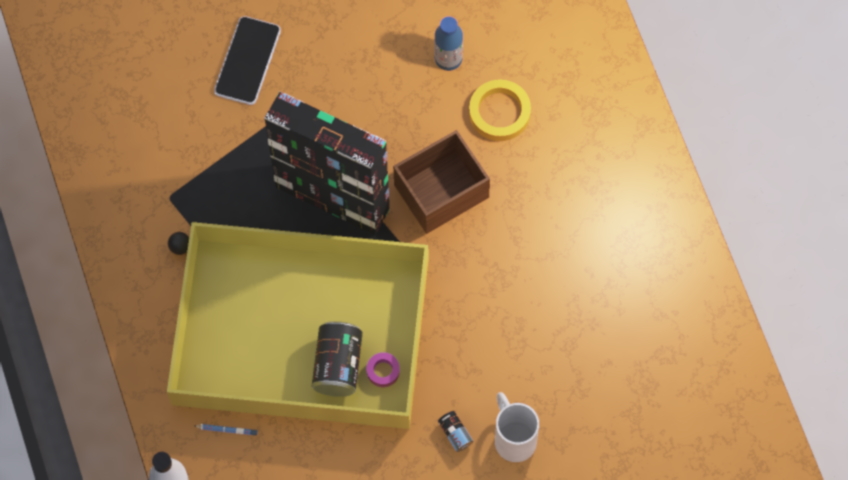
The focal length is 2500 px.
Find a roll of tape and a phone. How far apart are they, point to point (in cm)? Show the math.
Roll of tape: at (504, 89), depth ≈ 434.5 cm
Phone: at (247, 60), depth ≈ 437.8 cm
Difference across the image ≈ 45.3 cm
Depth difference = 437.8 - 434.5 = 3.3 cm
Distance = √(difference across the image² + depth difference²) = √(45.3² + 3.3²) = 45.4 cm
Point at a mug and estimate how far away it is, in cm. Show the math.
Location: (515, 430)
Edge pixels: (515, 461), (518, 403)
Size in the image = √((518 - 515)² + (461 - 403)²) = 58 px
Actual size ≈ 9.9 cm
Distance from the camera = focal length · actual size / size in the image = 2500 · 9.9 / 58 = 426.7 cm
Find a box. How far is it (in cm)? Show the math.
Location: (328, 162)
Edge pixels: (267, 134), (388, 191)
Size in the image = √((388 - 267)² + (191 - 134)²) = 134 px
Actual size ≈ 23.1 cm
Distance from the camera = focal length · actual size / size in the image = 2500 · 23.1 / 134 = 431.0 cm
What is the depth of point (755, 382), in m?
4.173
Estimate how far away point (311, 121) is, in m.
4.012
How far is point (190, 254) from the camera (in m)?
4.182
